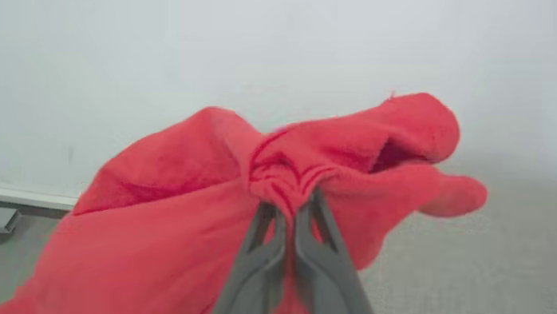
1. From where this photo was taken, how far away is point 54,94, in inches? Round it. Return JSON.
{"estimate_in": 20}
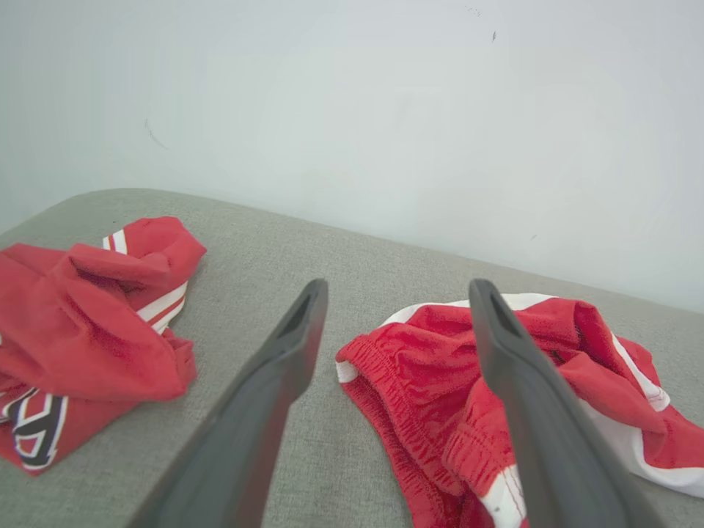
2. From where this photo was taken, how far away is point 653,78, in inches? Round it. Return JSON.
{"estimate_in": 16}
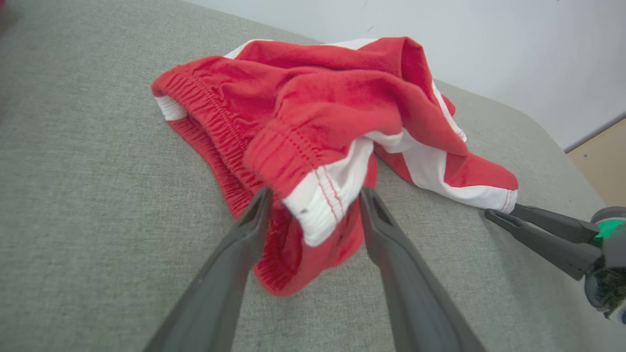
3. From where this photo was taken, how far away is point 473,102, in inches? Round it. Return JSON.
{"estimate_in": 15}
